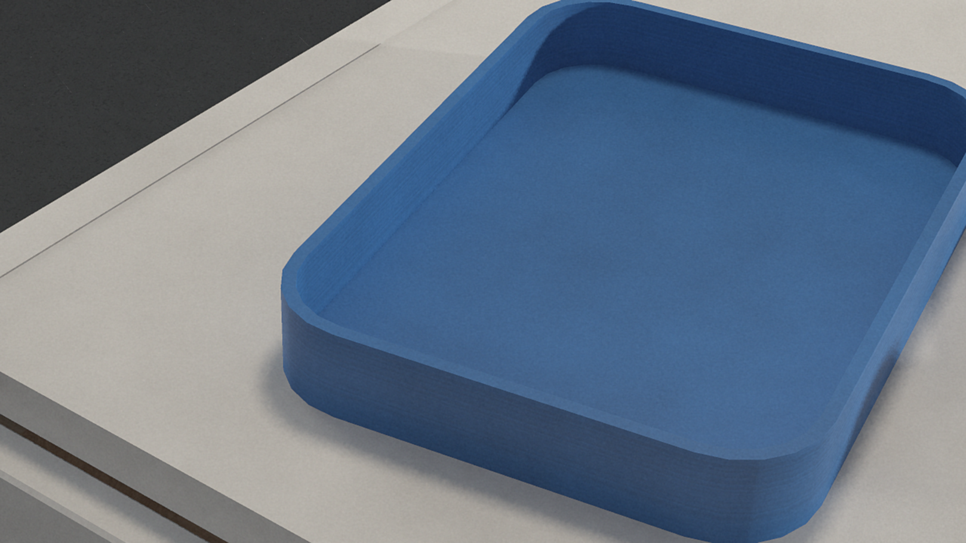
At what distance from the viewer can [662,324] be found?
0.444m

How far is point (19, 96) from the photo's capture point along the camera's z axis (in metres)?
2.771

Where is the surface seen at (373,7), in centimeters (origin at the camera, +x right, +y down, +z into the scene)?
(-16.1, -38.8, 300.7)

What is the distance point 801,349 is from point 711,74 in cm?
10.9

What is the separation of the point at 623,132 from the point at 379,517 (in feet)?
0.491

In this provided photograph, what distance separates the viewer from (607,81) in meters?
0.528

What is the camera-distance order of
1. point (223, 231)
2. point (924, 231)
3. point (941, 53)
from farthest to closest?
point (941, 53) > point (223, 231) > point (924, 231)

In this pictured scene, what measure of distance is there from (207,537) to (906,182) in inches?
7.63

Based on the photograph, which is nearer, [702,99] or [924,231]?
[924,231]

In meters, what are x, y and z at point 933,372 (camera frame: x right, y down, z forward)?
(0.096, 0.022, 0.438)

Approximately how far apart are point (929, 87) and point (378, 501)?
0.185 meters

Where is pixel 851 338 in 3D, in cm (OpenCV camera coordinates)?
(8.0, 1.5, 44.2)

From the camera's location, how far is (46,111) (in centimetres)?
274.1

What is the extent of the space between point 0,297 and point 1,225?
6.989ft

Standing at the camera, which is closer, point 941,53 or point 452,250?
point 452,250

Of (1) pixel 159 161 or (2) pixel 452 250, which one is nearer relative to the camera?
(2) pixel 452 250

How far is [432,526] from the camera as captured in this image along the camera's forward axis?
39.4cm

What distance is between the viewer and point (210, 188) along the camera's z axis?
19.19 inches

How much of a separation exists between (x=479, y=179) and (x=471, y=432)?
100mm

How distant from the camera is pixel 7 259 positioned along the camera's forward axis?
1.512 feet

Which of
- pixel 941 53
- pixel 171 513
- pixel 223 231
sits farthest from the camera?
pixel 941 53

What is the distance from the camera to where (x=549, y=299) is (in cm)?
45.1

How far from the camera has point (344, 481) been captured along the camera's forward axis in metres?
0.404
